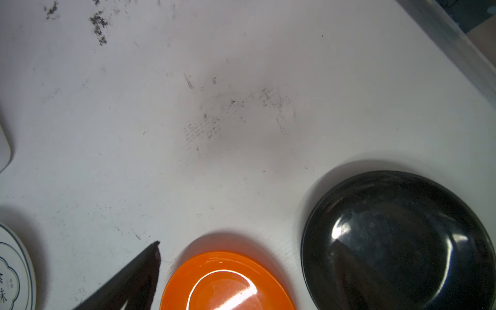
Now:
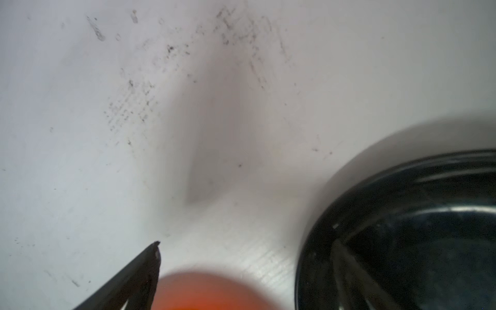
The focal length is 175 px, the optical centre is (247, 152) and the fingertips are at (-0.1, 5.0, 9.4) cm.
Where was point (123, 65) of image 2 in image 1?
[202, 104]
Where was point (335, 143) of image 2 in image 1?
[316, 165]
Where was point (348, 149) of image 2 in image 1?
[322, 169]
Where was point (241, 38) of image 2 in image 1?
[273, 104]
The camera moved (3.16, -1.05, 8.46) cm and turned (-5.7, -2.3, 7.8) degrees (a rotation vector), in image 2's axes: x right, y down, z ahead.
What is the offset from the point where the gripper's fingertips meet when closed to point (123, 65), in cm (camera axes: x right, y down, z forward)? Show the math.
Match in image 1: (202, 104)
Lens distortion: small
Corrected for the turn = (202, 104) rotated by (5.7, 2.3, -7.8) degrees = (201, 92)
Shift in x = 201 - 123 = 78 px
Pixels from centre = 201 - 247 = -46 px
Depth = (focal length * move right - pixels from centre * move ahead) / shift = (175 * 3.16 - (-46) * 8.46) / 78 = (553 - (-389.16)) / 78 = 942.16 / 78 = 12.1 cm
Right of the camera ~ -8.6 cm
Down from the camera ~ -5.7 cm
Offset = (right, down, depth) - fingertips = (-8.6, -5.7, 12.1) - (-0.1, 5.0, 9.4) = (-8.5, -10.7, 2.7) cm
Is that point where the fingertips would close? no
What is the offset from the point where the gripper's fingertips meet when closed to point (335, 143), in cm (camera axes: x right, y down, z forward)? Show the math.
Match in image 1: (316, 165)
Lens distortion: small
Corrected for the turn = (316, 165) rotated by (5.7, 2.3, -7.8) degrees = (324, 138)
Shift in x = 324 - 335 = -11 px
Pixels from centre = 324 - 247 = 77 px
Depth = (focal length * move right - pixels from centre * move ahead) / shift = (175 * 3.16 - 77 * 8.46) / (-11) = (553 - 651.42) / (-11) = -98.42 / (-11) = 8.9 cm
Right of the camera = (x - centre x) * depth / focal length = (335 - 247) * 8.9 / 175 = 4.5 cm
Down from the camera = (y - centre y) * depth / focal length = (143 - 152) * 8.9 / 175 = -0.5 cm
Offset = (right, down, depth) - fingertips = (4.5, -0.5, 8.9) - (-0.1, 5.0, 9.4) = (4.6, -5.5, -0.5) cm
Is that point where the fingertips would close? no
